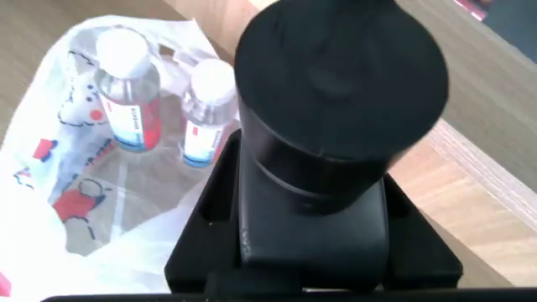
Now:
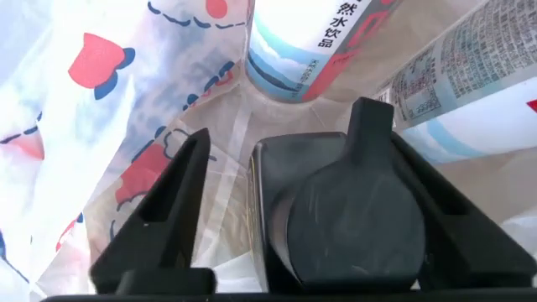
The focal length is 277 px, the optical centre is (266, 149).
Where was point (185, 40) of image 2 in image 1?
[81, 133]
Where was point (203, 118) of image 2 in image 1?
[98, 169]
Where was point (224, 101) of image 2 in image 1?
[109, 158]
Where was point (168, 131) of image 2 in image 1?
[80, 180]
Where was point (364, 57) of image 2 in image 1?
[183, 123]
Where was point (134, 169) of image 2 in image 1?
[62, 202]
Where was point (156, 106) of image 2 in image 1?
[71, 166]
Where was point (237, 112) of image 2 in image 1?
[117, 163]
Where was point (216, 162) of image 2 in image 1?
[110, 190]
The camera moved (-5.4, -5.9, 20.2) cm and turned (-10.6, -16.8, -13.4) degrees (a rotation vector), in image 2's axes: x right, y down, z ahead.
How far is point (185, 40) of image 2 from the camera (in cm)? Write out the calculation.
Same point in image 1: (81, 133)
Lens distortion: small
Corrected for the turn = (81, 133) rotated by (10.6, 16.8, 13.4) degrees = (190, 56)
Parallax in y = 56 − 40 = 16 px
Pixels from centre = 56 − 149 = -93 px
Depth = (focal length × move down − pixels from centre × move ahead) / parallax = (277 × (-5.9) − (-93) × 20.2) / 16 = (-1634.3 − (-1878.6)) / 16 = 244.3 / 16 = 15.3 cm
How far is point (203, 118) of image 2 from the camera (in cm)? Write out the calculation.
Same point in image 1: (98, 169)
Lens distortion: small
Corrected for the turn = (98, 169) rotated by (10.6, 16.8, 13.4) degrees = (198, 92)
Parallax in y = 92 − 118 = -26 px
Pixels from centre = 92 − 149 = -57 px
Depth = (focal length × move down − pixels from centre × move ahead) / parallax = (277 × (-5.9) − (-57) × 20.2) / (-26) = (-1634.3 − (-1151.4)) / (-26) = -482.9 / (-26) = 18.6 cm
